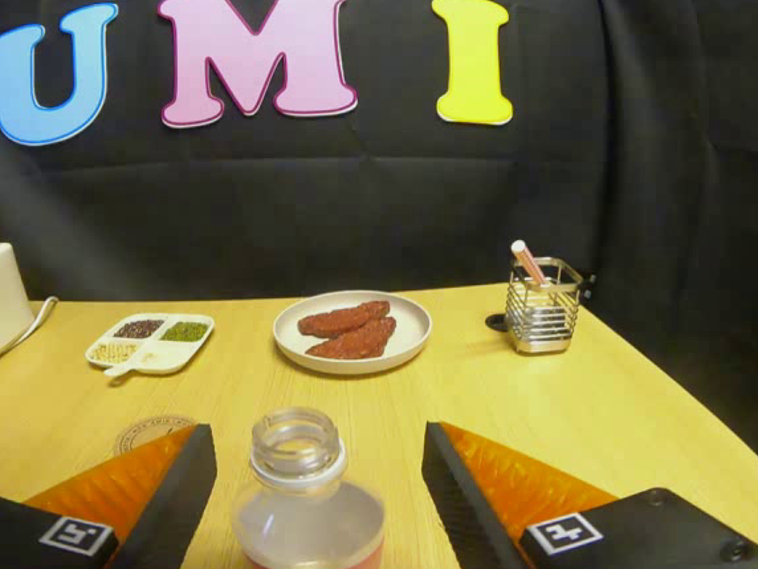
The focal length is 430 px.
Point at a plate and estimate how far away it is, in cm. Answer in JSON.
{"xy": [407, 313], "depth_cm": 58.1}
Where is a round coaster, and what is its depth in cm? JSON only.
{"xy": [154, 426], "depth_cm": 36.3}
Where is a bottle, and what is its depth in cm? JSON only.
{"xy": [308, 516], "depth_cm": 13.3}
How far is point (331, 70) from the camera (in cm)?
70.4
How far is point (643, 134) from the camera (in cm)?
69.1
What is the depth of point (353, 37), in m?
0.69
